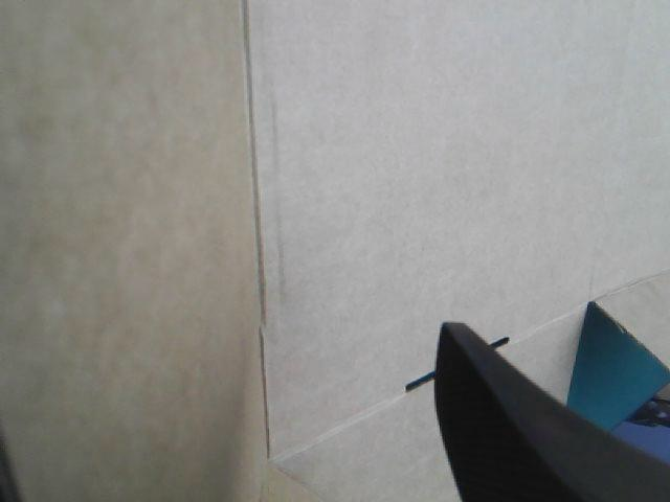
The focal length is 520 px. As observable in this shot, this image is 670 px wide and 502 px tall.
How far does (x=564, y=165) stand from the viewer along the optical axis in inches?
8.76

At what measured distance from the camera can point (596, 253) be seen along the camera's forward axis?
257 millimetres

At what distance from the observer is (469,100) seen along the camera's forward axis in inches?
7.10

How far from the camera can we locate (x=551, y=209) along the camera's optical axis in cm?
22.5

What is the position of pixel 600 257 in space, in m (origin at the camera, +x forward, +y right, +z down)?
(0.261, 0.135, 0.016)

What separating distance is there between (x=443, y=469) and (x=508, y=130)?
149mm

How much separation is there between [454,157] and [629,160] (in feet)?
0.399

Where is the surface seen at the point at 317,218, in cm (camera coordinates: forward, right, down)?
(15.7, -0.4, -0.2)

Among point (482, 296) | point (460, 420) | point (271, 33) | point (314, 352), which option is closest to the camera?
point (460, 420)

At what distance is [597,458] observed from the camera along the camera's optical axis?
0.068 meters

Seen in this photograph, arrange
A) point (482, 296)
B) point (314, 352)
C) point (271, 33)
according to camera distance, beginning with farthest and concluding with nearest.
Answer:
point (482, 296)
point (314, 352)
point (271, 33)

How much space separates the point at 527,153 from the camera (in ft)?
0.674

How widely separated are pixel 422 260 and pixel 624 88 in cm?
13.0

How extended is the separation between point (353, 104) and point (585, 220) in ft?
0.486

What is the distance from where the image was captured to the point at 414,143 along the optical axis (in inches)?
6.73

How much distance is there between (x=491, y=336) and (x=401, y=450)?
6.1 centimetres

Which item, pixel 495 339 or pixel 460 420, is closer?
pixel 460 420

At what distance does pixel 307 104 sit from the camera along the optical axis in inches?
5.70

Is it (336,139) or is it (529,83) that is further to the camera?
(529,83)

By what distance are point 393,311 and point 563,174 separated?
102mm

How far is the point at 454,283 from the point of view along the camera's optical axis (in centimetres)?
20.2

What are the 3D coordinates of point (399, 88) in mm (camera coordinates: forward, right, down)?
(162, 21, -43)

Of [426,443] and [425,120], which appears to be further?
[426,443]
